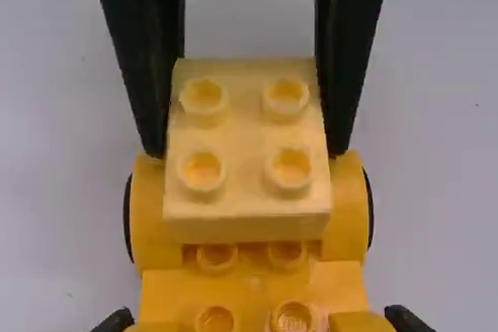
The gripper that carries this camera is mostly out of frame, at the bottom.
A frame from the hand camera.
The gap between the jaw tips and the yellow block seen at column 247, row 169 is about 4cm.
